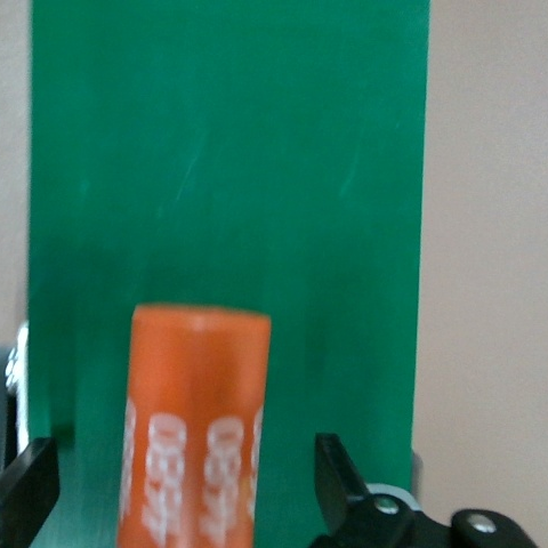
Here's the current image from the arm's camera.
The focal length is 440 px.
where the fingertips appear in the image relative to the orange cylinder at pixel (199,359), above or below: below
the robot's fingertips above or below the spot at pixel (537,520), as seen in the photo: above
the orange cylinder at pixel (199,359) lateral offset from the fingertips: 0.5 centimetres to the right
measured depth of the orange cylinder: 12.4 centimetres
